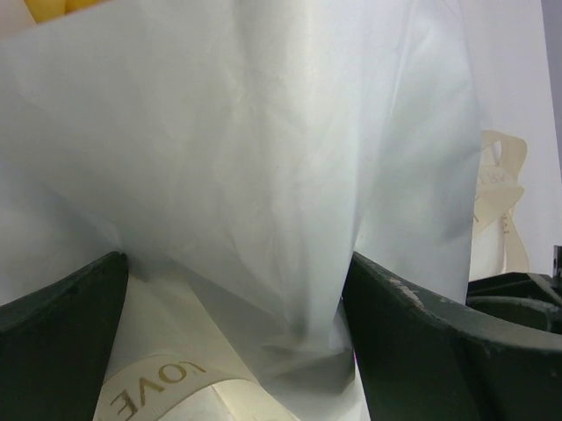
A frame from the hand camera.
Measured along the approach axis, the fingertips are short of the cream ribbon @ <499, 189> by 0.158 meters.
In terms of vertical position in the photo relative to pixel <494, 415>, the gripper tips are further up.
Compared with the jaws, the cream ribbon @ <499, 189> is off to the right.
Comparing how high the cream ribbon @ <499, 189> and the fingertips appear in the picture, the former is higher.
